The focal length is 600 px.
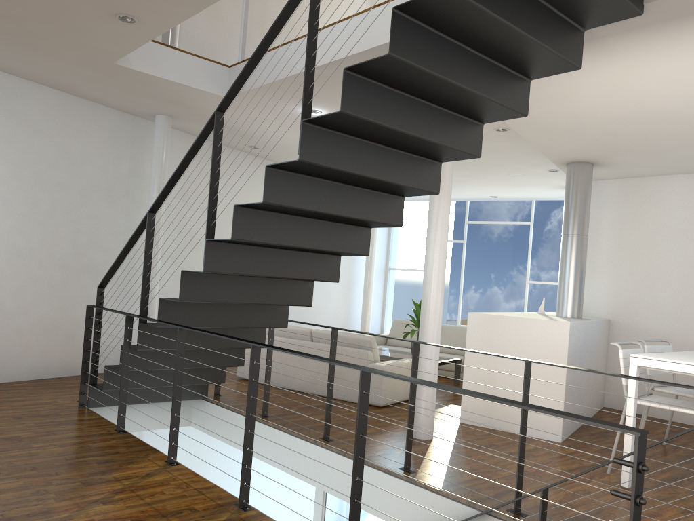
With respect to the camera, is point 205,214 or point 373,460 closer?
point 373,460

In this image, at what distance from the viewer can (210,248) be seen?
308 centimetres

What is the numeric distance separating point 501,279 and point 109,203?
18.9 feet

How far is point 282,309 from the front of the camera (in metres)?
4.00

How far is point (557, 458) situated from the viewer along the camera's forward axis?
3767 millimetres

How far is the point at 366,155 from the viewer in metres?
2.77

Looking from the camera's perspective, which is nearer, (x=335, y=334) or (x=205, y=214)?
(x=335, y=334)

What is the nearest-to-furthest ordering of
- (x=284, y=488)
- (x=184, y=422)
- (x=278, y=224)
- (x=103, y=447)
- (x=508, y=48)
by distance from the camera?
(x=508, y=48) → (x=278, y=224) → (x=103, y=447) → (x=184, y=422) → (x=284, y=488)

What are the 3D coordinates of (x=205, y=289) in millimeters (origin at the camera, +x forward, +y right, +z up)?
(3339, -789, -73)

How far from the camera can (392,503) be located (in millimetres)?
3232

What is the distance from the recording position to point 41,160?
4.90m

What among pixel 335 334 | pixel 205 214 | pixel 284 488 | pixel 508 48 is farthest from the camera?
pixel 284 488

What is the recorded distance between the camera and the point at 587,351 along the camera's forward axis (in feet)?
15.9

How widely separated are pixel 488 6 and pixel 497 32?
176 mm

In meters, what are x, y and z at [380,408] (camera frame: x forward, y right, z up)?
(4.90, 0.27, -1.07)

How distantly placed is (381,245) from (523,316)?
5293 mm

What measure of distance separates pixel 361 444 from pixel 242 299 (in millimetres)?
1631

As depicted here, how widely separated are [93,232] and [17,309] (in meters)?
0.92

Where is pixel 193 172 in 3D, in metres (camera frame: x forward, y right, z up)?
(6.29, -1.61, 1.08)

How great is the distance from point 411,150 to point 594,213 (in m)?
3.73

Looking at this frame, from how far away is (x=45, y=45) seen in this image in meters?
3.96

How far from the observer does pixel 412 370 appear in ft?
10.7
